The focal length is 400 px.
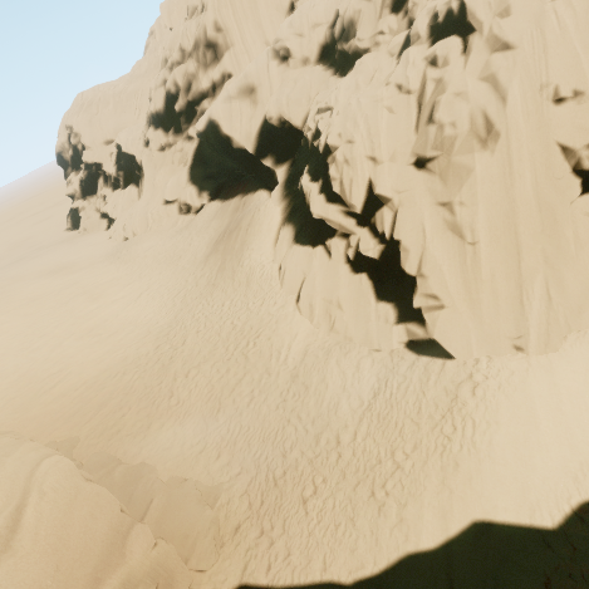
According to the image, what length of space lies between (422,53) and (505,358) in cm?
1284

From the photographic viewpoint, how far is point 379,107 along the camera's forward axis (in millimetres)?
17753

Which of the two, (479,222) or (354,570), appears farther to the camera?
(479,222)

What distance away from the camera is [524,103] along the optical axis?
13322 millimetres

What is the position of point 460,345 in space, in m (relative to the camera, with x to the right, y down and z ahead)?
(4.90, 1.58, 12.11)

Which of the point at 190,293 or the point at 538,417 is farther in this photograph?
the point at 190,293

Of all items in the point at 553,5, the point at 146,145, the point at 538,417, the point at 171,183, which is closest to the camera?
the point at 538,417

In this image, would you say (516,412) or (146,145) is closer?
(516,412)

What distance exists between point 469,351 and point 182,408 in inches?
413

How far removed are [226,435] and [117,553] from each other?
5.64 m

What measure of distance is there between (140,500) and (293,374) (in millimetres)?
6558

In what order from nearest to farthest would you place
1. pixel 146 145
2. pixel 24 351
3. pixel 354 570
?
pixel 354 570
pixel 24 351
pixel 146 145

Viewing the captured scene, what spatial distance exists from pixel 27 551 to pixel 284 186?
2158cm

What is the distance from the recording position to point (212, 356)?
17254mm

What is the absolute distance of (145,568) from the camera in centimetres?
872

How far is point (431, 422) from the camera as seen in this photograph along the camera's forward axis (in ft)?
36.3

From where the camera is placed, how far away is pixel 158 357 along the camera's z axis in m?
18.5

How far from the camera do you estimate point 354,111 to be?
61.1 ft

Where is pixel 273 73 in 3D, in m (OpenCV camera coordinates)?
(-1.55, -14.89, 28.83)

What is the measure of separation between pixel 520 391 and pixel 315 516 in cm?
645

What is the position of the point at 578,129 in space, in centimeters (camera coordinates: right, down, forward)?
(868, -497, 1334)

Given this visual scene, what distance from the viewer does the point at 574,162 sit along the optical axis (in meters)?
13.6

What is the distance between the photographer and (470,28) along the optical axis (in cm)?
1565
